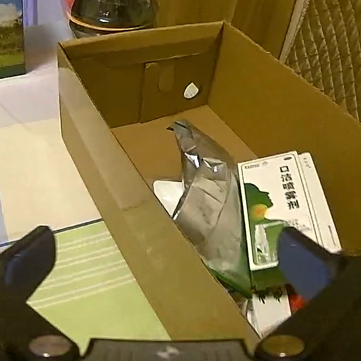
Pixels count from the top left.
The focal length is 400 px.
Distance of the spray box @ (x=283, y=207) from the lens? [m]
Around 0.310m.
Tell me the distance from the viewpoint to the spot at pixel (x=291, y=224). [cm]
Around 29.6cm.
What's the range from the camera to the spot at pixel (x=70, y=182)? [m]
Around 0.420m.
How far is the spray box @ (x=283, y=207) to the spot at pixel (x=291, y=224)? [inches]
Around 0.8in.
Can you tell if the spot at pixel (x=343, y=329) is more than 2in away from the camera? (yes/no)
Yes.
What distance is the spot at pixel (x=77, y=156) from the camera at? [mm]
Around 411mm.
